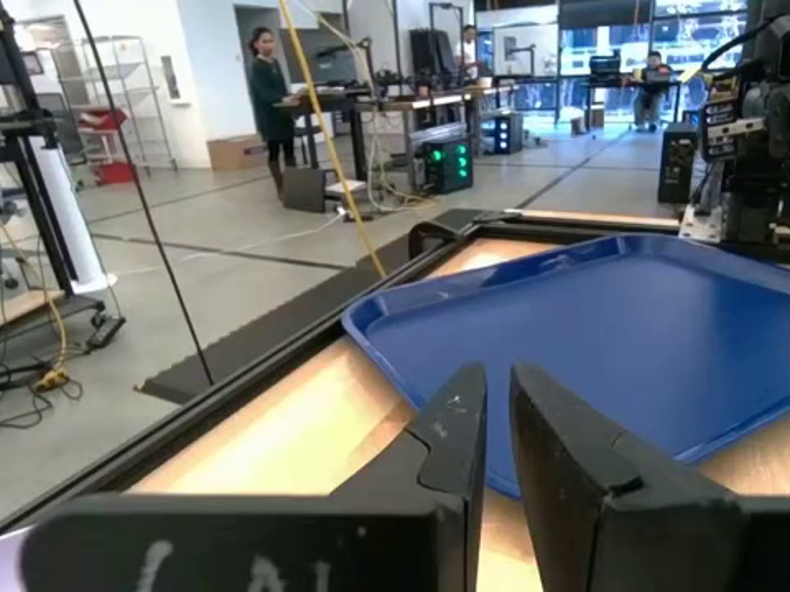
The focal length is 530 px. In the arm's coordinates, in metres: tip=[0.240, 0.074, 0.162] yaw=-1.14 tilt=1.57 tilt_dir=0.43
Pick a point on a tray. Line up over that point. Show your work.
Tray: pixel (698, 337)
Going straight down, the gripper lands: below the image
Offset right in the image: about 0.203 m
Offset up in the image: about 0.341 m
Image right, in the arm's axes = (cos(yaw), sin(yaw)) = (cos(-1.14), sin(-1.14)) = (0.418, -0.909)
Image up, in the arm's axes = (-sin(yaw), cos(yaw)) = (0.909, 0.418)
Move = offset right * image right + offset up * image up = 0.203 * (0.418, -0.909) + 0.341 * (0.909, 0.418) = (0.395, -0.042) m
Goal = tip + move = (0.240, 0.074) + (0.395, -0.042) = (0.635, 0.032) m
Length of the move = sqrt(0.395^2 + (-0.042)^2) = 0.397 m
Lined up before moving (within 0.02 m)? 0.397 >= 0.02, so no
